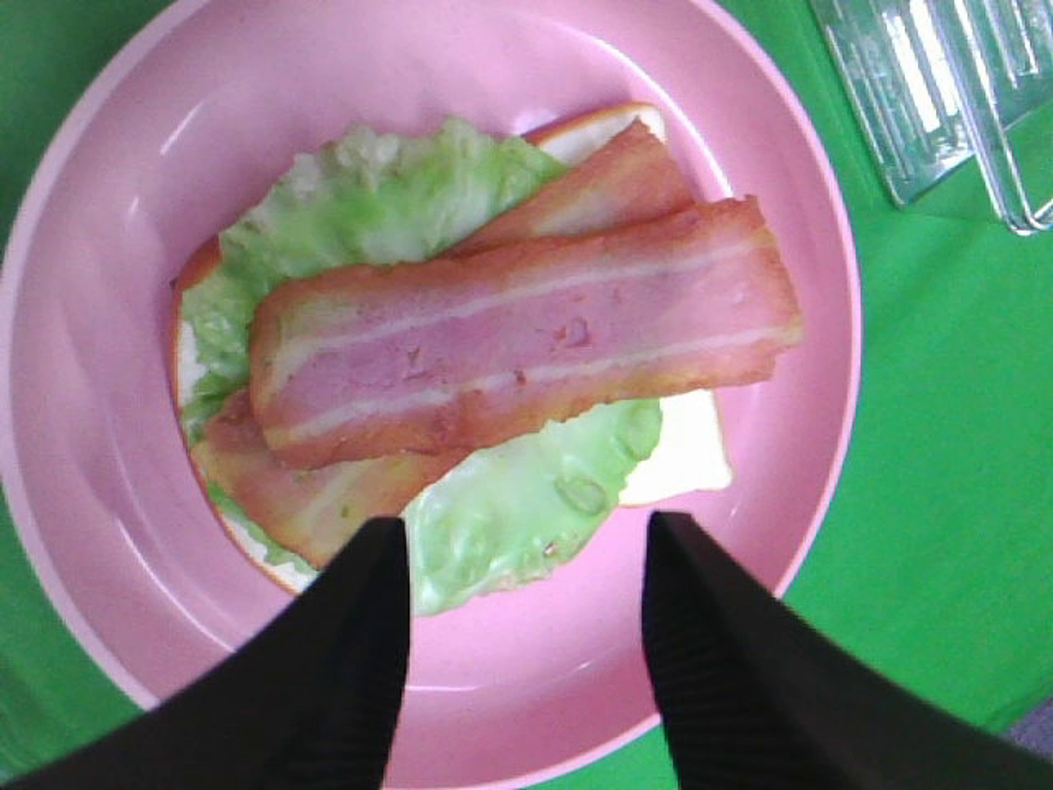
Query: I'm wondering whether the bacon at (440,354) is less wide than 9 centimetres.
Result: yep
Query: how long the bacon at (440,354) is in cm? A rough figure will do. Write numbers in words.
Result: fourteen centimetres
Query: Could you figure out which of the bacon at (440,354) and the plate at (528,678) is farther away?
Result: the plate
